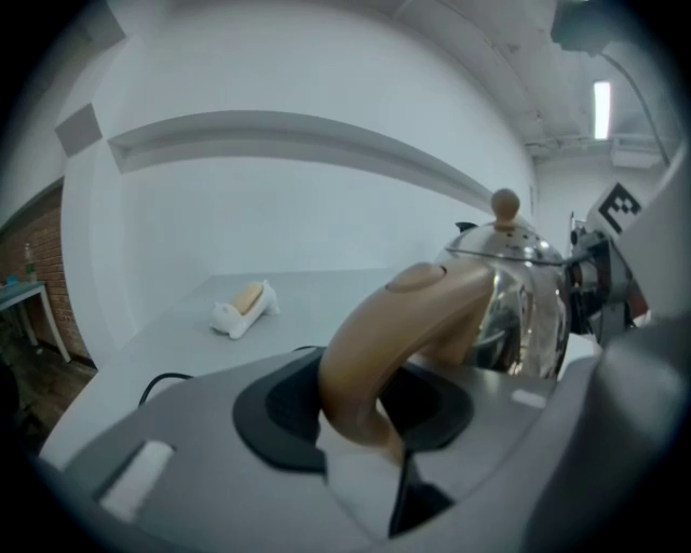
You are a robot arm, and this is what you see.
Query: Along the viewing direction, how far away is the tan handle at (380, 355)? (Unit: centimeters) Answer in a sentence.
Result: The tan handle at (380, 355) is at a depth of 6.1 cm.
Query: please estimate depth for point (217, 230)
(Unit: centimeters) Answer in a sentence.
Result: The distance between the lens and point (217, 230) is 61.4 cm.
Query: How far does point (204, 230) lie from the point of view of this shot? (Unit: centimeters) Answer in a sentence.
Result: By my estimate, point (204, 230) is 58.9 cm from the camera.
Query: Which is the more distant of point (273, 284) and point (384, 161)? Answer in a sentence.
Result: As for point (273, 284) and point (384, 161), the farther away is point (384, 161).
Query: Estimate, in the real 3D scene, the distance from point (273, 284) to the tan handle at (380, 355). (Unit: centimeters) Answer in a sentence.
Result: The direct distance between point (273, 284) and the tan handle at (380, 355) works out to 61.6 cm.
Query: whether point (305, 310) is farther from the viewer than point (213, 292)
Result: No
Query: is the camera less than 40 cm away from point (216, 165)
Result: No
